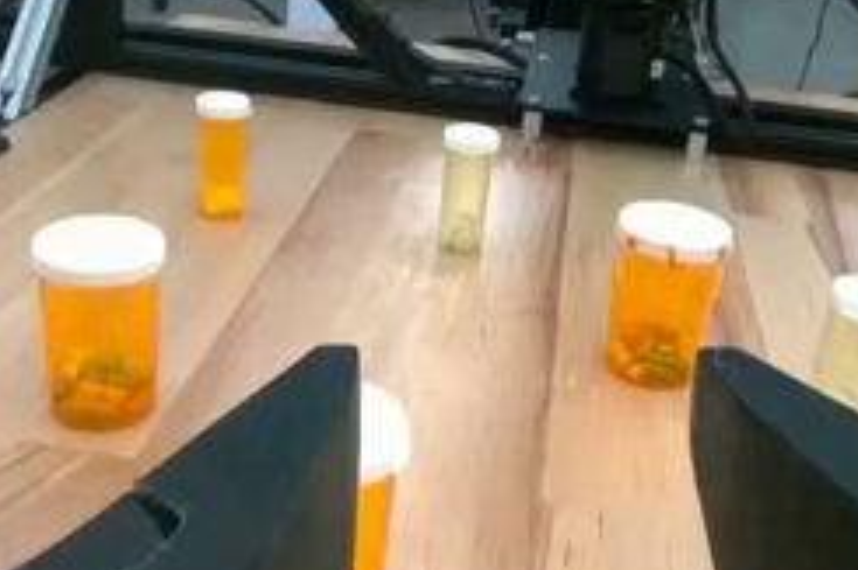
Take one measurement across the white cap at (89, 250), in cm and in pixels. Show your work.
Actual span ≈ 4.3 cm
Edge pixels: (33, 250), (166, 250)
Span in the image = 166 - 33 = 133 px
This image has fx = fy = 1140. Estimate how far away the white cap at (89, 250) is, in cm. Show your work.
Depth = focal length · actual span / span in the image = 1140 · 4.3 / 133 = 36.9 cm
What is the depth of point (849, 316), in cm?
41.6
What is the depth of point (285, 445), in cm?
8.2
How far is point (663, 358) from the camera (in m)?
0.460
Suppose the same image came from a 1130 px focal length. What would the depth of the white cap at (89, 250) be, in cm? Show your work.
Depth = focal length · actual span / span in the image = 1130 · 4.3 / 133 = 36.5 cm
